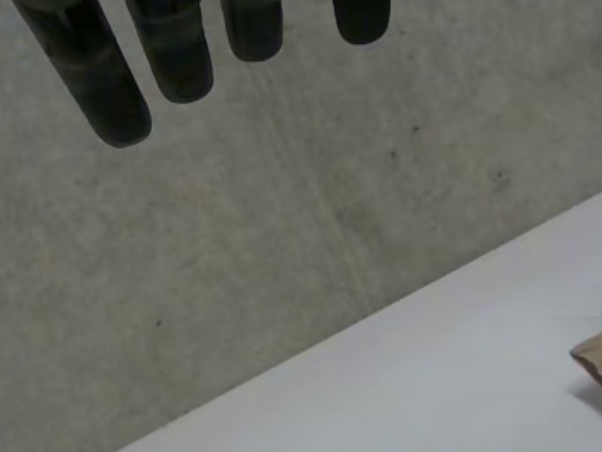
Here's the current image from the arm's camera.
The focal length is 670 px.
distance point x=258, y=278 and point x=360, y=89
I need it in cm.
About 23.3 cm
How far are point x=393, y=123 and point x=55, y=408 from each other (cm)?
About 46.1 cm
How far away does point x=258, y=278 sit from the point where this was shot (cm)?
About 72.5 cm
what depth is point x=127, y=283 at
I need it in cm.
About 69.9 cm
